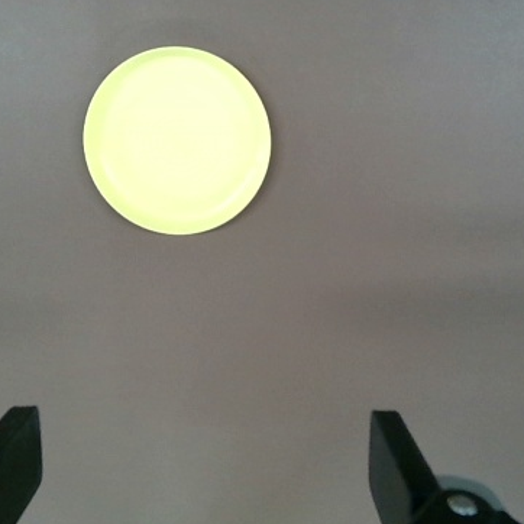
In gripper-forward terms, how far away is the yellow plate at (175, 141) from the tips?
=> 41.5 cm
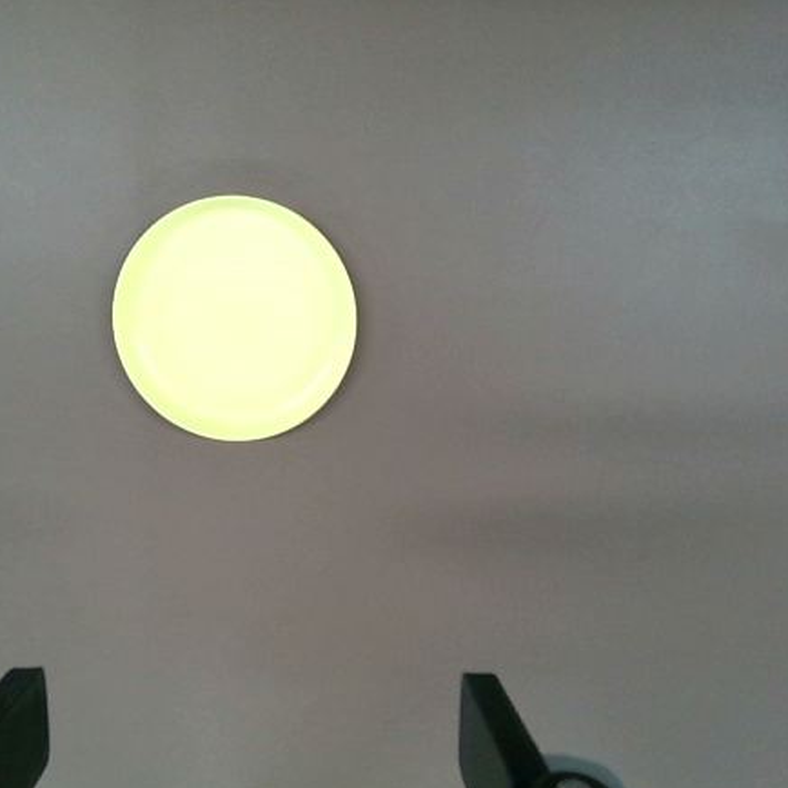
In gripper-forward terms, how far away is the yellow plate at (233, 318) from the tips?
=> 39.6 cm
